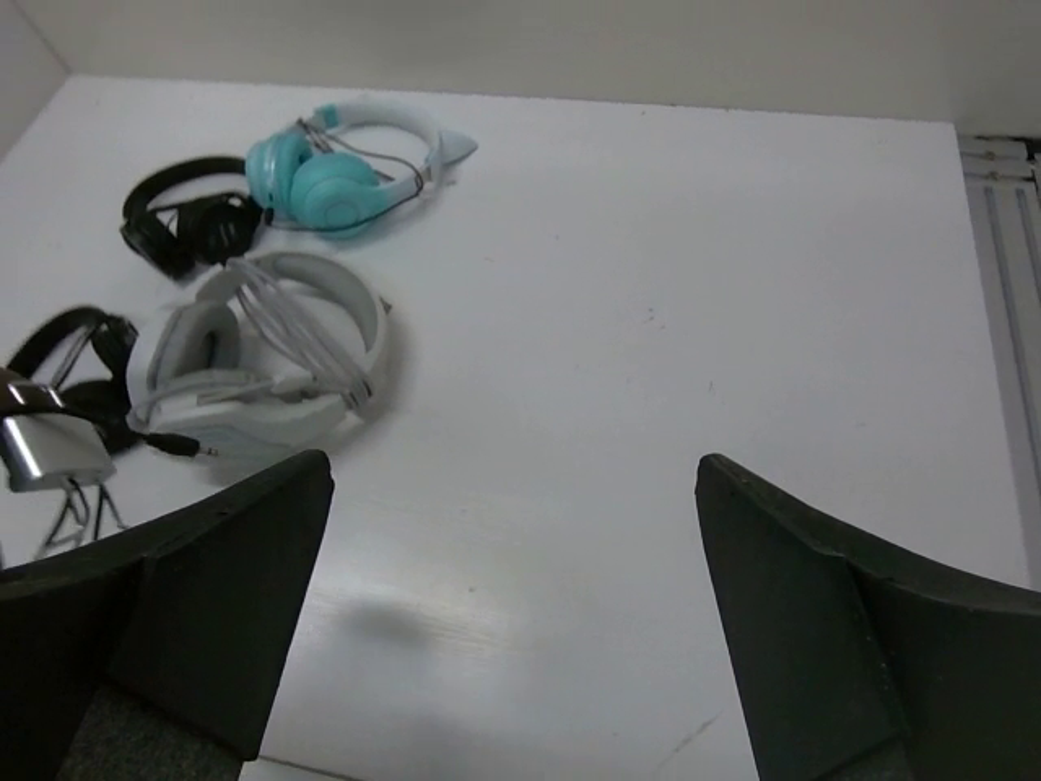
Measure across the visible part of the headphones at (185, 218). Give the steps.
Real size ≈ 11.9 cm
Edge pixels: (125, 241), (244, 196)
Apparent size = √((244 - 125)² + (241 - 196)²) = 127 px
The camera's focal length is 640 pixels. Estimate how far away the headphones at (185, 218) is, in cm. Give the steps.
Distance = focal length · real size / apparent size = 640 · 11.9 / 127 = 60.0 cm
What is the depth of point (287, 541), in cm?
12.5
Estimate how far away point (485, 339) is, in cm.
59.1
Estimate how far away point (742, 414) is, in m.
0.533
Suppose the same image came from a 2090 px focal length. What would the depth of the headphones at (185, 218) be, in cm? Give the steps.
Distance = focal length · real size / apparent size = 2090 · 11.9 / 127 = 195.8 cm
